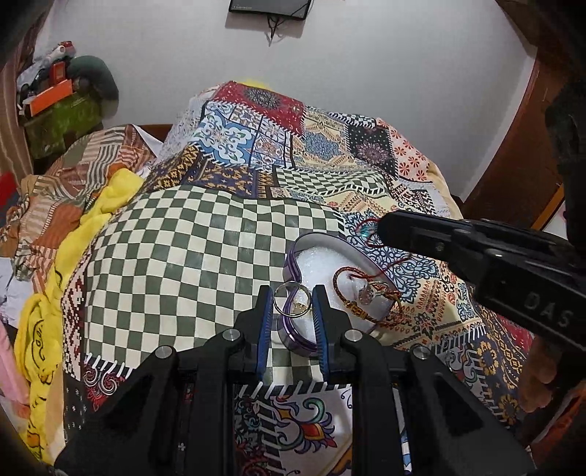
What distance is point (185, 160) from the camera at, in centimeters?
It's about 27.0 cm away.
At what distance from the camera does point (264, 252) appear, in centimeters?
20.5 cm, roughly.
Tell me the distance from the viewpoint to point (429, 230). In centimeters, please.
About 9.3 cm.
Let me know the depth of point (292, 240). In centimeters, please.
It's 22.0 cm away.
